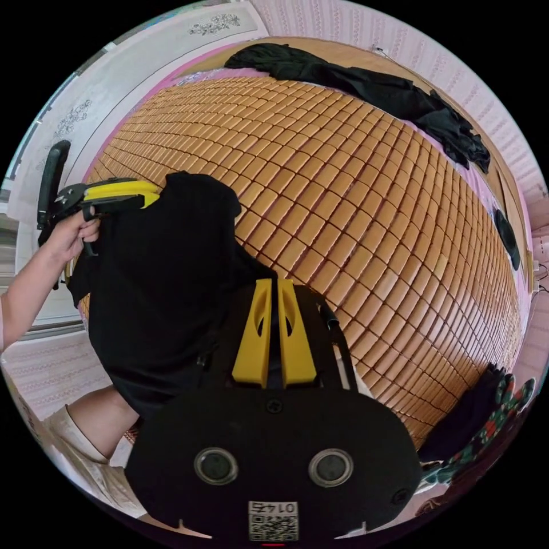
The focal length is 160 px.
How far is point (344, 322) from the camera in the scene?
17.8 cm

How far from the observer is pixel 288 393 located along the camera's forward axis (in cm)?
4.8

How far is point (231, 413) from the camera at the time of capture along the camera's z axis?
41 mm

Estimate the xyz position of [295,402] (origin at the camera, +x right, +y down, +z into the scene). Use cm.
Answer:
(0.7, 4.1, 4.4)

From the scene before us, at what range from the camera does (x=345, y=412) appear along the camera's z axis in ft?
0.131

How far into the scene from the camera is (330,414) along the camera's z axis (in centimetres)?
4.0

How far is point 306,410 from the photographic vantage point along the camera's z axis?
0.138ft

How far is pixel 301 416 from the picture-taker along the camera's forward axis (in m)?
0.040

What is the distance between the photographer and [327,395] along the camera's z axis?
4.6cm

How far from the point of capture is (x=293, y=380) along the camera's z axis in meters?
0.057
